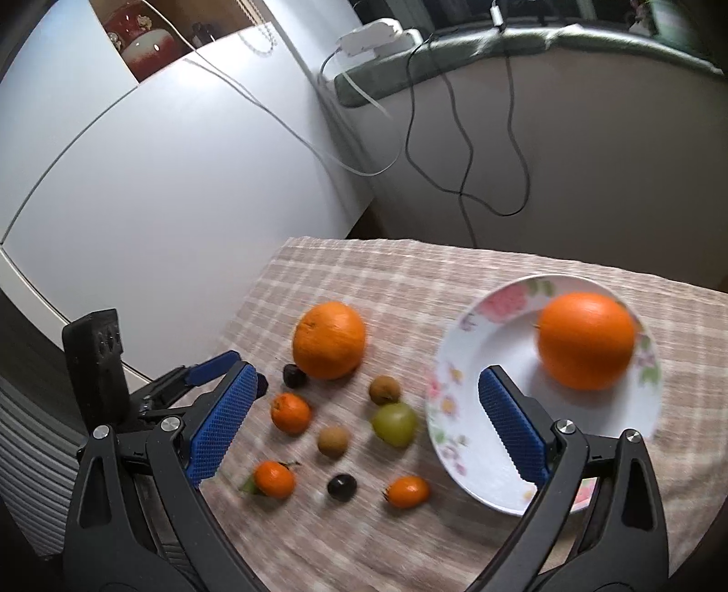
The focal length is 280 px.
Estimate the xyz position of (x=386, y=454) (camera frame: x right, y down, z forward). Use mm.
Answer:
(16, 134, 197)

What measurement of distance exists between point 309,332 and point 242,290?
0.269 meters

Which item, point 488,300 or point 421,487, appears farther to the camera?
point 488,300

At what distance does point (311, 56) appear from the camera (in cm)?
44.4

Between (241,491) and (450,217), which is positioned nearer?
(241,491)

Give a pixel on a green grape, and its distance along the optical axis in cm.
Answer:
(395, 424), 18.7 cm

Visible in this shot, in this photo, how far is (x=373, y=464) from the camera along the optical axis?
0.195 meters

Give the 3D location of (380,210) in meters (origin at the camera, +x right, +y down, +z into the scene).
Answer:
(0.039, -0.203, 0.721)

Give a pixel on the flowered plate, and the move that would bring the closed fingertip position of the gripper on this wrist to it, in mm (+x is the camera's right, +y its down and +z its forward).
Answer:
(460, 410), offset (65, 50, 47)

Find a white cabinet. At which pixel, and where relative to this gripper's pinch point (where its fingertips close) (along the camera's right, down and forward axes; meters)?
[159, 182], offset (-0.304, -0.191, 0.180)

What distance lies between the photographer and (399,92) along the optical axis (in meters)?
0.411

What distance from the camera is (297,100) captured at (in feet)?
1.524

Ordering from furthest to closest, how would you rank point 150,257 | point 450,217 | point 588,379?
point 450,217 → point 150,257 → point 588,379

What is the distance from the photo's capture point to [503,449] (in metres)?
0.155

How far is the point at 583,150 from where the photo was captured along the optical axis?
32.0cm

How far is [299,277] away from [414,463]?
29.0cm

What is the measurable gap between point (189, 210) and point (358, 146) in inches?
15.61

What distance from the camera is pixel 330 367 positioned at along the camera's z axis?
0.782 ft

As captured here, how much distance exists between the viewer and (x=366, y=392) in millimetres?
241

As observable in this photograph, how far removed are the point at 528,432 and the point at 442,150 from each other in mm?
512
